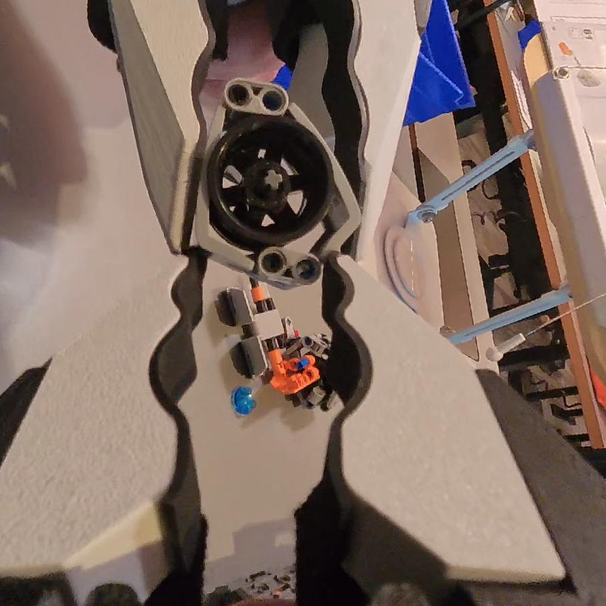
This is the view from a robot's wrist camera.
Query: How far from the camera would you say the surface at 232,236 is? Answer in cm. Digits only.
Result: 13.2
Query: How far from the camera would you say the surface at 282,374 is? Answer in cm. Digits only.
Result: 33.2
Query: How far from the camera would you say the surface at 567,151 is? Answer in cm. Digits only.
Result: 42.9
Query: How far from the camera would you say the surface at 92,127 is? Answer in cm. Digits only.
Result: 27.8
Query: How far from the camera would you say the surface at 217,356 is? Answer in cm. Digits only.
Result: 31.0
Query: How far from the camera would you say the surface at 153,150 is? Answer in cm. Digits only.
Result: 13.0
